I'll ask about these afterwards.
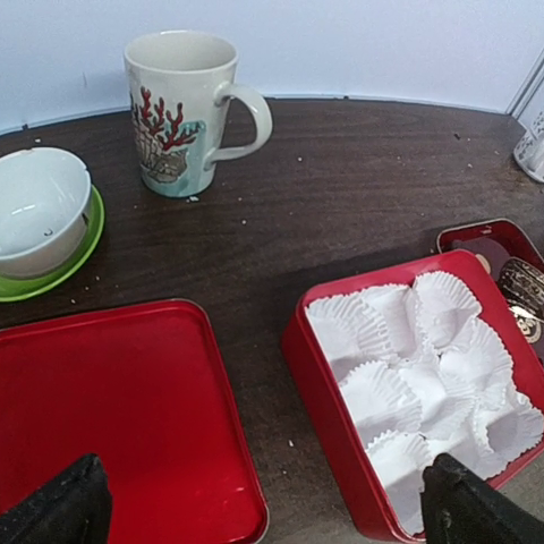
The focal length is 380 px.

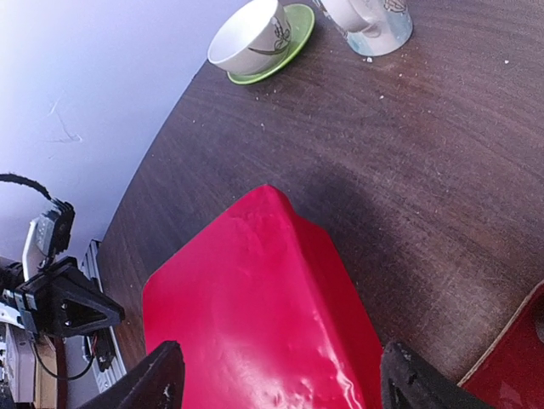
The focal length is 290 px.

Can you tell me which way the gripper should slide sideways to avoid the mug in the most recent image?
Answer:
left
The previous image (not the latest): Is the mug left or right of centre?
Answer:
left
